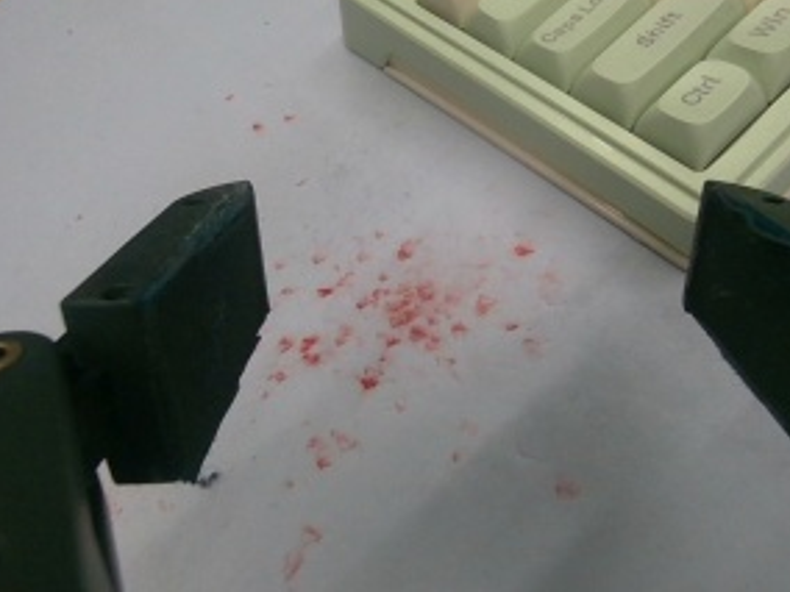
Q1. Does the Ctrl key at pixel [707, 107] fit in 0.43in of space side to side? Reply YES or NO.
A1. NO.

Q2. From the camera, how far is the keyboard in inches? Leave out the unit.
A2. 5.2

